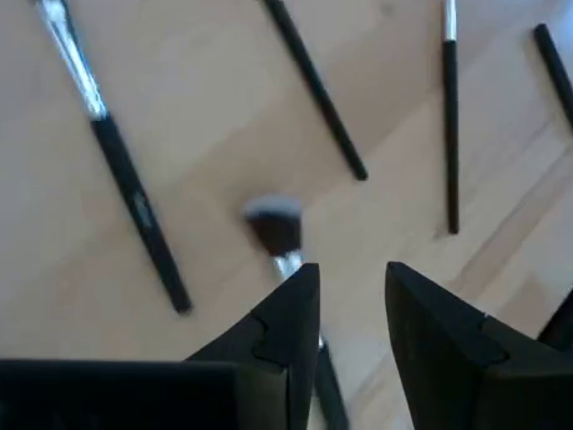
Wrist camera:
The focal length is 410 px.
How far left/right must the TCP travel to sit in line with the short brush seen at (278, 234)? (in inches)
0.8 in to the left.
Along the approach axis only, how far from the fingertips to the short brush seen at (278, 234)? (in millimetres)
71 mm.
